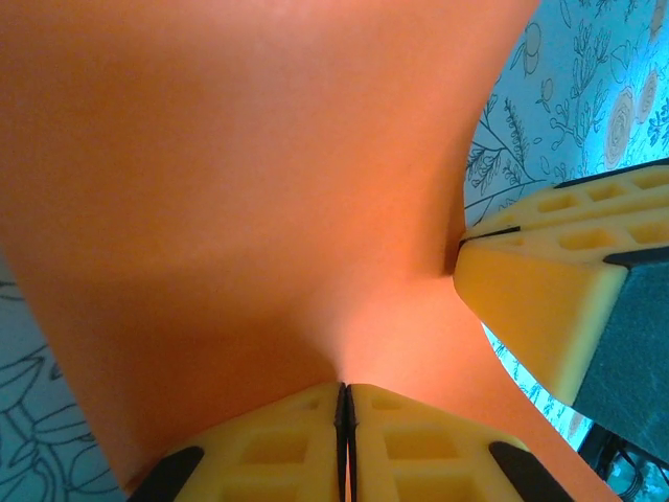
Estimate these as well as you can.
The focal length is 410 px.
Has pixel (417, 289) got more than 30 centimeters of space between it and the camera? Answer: No
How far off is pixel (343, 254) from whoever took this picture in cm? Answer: Approx. 8.2 centimeters
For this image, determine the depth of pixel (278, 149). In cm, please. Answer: Approx. 6.6 centimeters
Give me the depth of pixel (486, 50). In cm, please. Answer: Approx. 9.9 centimeters
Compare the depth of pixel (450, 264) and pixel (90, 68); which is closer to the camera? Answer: Pixel (90, 68)
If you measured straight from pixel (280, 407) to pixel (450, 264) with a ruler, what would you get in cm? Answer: Approx. 6.0 centimeters
